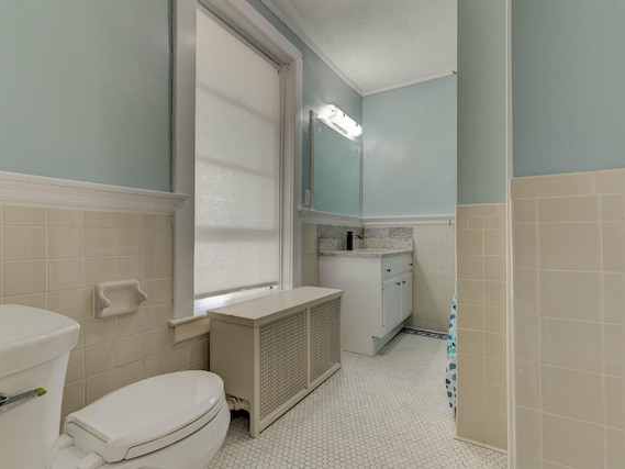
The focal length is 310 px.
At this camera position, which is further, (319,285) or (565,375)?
(319,285)

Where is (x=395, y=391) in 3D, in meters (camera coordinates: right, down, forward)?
(0.51, 0.95, 1.84)

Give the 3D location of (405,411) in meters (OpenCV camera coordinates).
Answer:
(0.50, 0.95, 1.63)

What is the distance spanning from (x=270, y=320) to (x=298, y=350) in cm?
34

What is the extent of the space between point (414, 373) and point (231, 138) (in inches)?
77.8

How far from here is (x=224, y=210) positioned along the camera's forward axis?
74.3 inches

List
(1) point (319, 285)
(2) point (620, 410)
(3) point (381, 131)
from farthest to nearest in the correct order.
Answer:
(3) point (381, 131), (1) point (319, 285), (2) point (620, 410)

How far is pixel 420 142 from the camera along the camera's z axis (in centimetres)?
317

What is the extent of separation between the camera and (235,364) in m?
1.47

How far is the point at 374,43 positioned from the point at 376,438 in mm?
2831

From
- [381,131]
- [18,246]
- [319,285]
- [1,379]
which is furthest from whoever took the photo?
[381,131]

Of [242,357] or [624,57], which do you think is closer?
[624,57]

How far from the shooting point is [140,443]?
0.84m

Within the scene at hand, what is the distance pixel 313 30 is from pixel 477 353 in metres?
2.51

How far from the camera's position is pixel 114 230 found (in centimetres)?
125

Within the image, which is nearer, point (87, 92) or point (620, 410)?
point (620, 410)

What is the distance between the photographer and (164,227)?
144 centimetres

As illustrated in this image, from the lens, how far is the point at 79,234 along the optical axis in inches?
45.3

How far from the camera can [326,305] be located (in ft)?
6.59

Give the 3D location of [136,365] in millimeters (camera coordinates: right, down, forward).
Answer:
(-753, 561, 1315)

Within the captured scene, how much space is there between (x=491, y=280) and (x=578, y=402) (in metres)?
0.75

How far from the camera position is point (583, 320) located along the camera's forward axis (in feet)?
2.00

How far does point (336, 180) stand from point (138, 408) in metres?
2.39
